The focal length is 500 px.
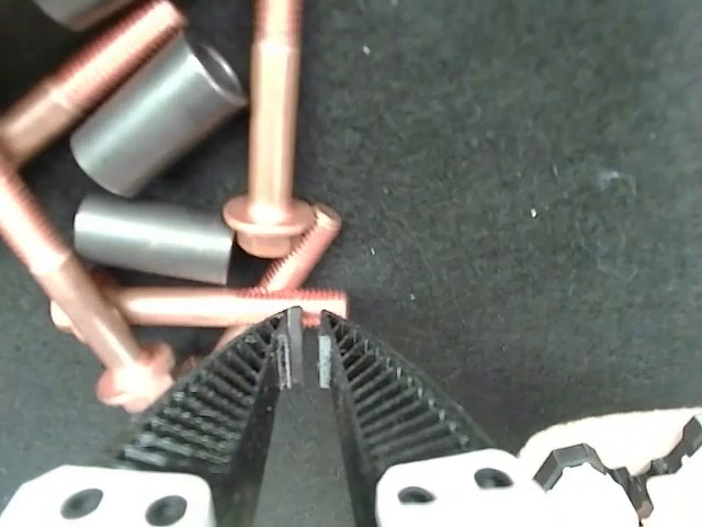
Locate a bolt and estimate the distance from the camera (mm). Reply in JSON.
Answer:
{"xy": [210, 309], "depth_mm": 136}

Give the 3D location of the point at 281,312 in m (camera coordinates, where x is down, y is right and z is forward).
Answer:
(0.014, -0.015, 0.127)

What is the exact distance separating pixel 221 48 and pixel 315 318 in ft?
0.237

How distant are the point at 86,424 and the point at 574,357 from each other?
166 millimetres

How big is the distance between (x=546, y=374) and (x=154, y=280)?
124 mm

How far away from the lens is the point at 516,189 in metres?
0.129

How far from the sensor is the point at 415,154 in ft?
0.410

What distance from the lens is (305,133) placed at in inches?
4.84

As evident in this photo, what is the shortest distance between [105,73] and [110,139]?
14mm

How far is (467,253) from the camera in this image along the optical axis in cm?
13.9

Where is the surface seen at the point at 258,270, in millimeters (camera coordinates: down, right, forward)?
(4, -23, 140)

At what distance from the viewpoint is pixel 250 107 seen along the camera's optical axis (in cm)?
11.6

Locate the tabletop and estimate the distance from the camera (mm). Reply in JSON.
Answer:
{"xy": [527, 165], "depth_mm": 126}

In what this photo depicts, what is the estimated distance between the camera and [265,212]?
0.120m

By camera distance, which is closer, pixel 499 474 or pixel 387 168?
pixel 499 474

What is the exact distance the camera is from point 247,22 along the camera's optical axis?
10.9 cm

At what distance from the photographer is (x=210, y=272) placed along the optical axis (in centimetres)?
12.5

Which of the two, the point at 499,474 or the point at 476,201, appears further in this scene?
the point at 476,201
